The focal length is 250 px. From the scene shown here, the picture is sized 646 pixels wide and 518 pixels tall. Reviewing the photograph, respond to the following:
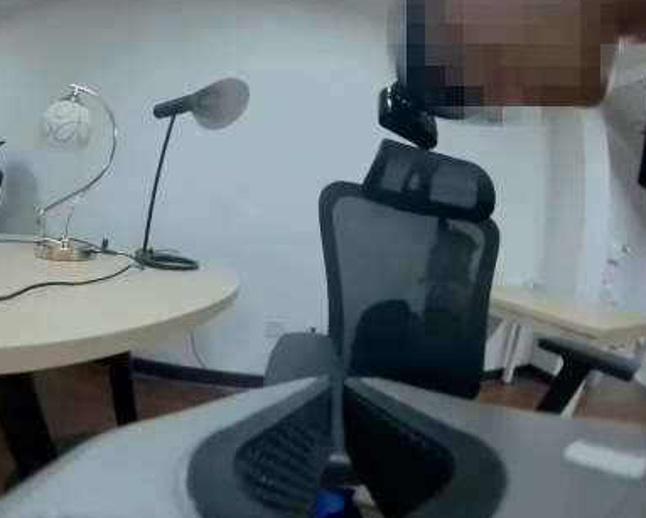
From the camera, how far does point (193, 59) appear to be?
0.868 m

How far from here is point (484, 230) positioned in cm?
51.6

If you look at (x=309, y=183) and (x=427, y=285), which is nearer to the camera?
(x=427, y=285)

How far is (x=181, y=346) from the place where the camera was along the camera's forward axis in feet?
3.774

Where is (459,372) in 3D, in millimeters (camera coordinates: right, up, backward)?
(312, -259, -515)

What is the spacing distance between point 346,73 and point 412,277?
1032 mm

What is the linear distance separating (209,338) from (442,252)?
1.022 metres

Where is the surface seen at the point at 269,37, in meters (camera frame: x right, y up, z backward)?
(-0.244, 1.004, -0.923)

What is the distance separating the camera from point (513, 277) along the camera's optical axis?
4.260 feet

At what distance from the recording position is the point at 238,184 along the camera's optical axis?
983 mm

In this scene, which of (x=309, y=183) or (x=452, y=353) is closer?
(x=452, y=353)

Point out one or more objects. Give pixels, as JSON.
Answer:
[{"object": "desk lamp", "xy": [213, 100]}, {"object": "mesh-backed office chair", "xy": [410, 282]}]

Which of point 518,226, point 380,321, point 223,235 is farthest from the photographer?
point 518,226

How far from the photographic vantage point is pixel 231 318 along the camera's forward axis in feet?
3.534

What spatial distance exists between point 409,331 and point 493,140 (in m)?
1.331

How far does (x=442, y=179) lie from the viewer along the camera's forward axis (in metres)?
0.481

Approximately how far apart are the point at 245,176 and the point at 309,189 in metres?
0.270

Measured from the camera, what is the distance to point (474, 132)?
1.175 m
